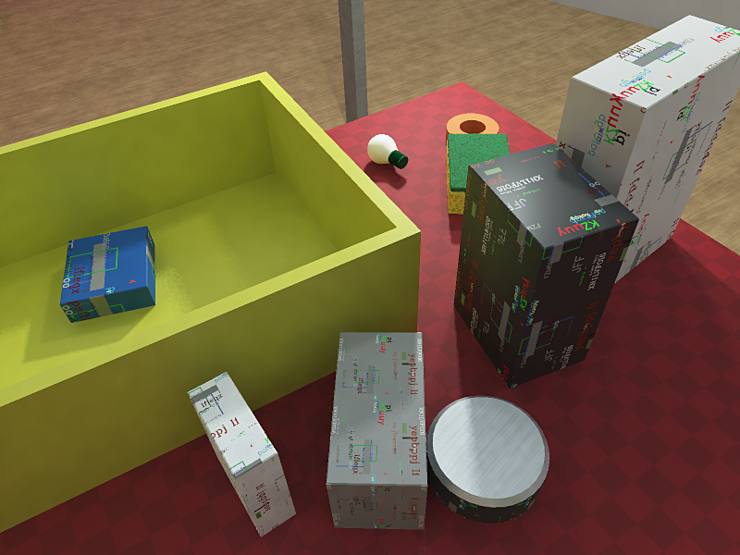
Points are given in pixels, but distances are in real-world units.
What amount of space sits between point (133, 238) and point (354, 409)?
319 millimetres

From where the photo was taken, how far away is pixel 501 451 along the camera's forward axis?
1.328ft

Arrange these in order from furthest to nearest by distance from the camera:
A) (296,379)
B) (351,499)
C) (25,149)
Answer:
(25,149)
(296,379)
(351,499)

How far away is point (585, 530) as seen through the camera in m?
0.40

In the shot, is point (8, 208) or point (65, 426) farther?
point (8, 208)

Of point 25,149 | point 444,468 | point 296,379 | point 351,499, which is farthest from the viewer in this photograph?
point 25,149

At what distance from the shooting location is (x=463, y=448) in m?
0.41

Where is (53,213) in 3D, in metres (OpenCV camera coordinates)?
(-0.318, -0.065, 0.589)

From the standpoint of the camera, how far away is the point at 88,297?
0.53 m

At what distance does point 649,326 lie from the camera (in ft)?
1.71

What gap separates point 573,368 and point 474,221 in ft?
0.51

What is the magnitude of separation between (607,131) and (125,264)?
0.43 metres

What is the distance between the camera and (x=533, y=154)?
43.8 centimetres

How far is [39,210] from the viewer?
580 millimetres

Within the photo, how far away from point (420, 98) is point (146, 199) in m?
0.39

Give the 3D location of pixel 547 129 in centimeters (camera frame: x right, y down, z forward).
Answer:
(61.0, -51.1, 201.9)

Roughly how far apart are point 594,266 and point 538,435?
12.4 cm

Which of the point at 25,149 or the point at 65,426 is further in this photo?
the point at 25,149

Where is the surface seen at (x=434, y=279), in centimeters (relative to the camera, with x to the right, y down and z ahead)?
(6.2, 0.2, 56.9)

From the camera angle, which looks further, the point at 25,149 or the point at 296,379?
the point at 25,149

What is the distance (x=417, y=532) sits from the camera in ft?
1.32

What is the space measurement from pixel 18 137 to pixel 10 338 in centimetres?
189.9

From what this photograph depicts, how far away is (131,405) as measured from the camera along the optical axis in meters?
0.40
